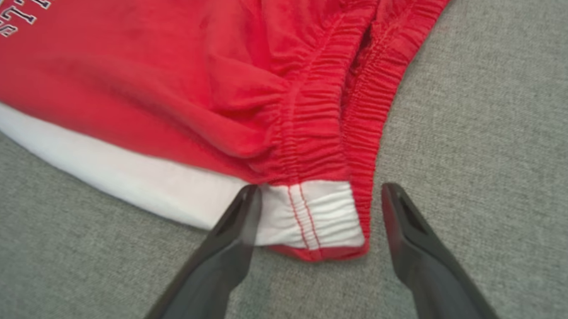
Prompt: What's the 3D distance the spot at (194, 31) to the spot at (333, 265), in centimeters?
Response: ~11.7 cm

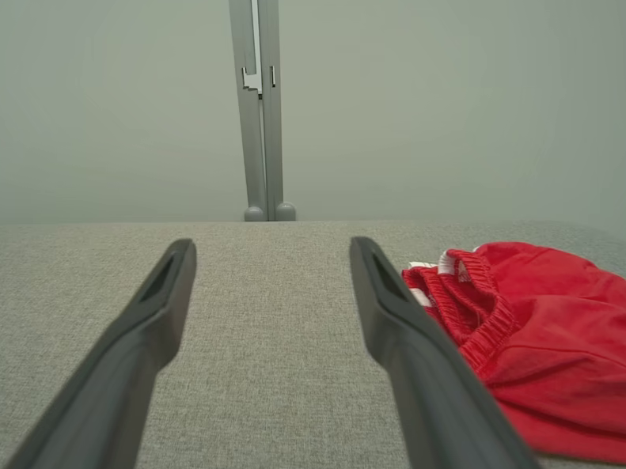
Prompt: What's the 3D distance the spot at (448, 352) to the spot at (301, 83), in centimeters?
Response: ~58.9 cm

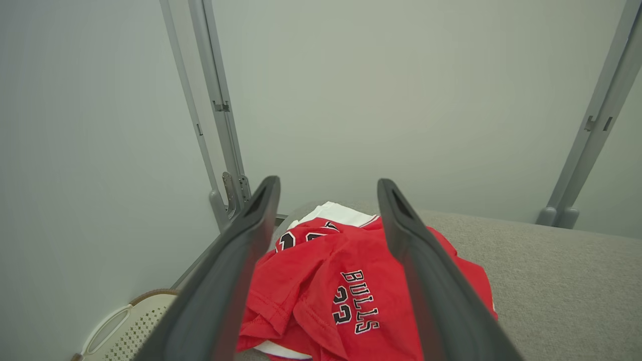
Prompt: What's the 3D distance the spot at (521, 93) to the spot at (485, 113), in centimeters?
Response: ~8.0 cm

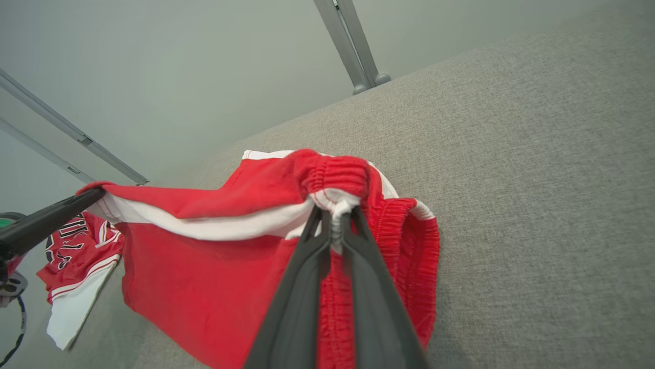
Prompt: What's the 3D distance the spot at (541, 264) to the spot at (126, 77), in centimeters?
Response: ~87.0 cm

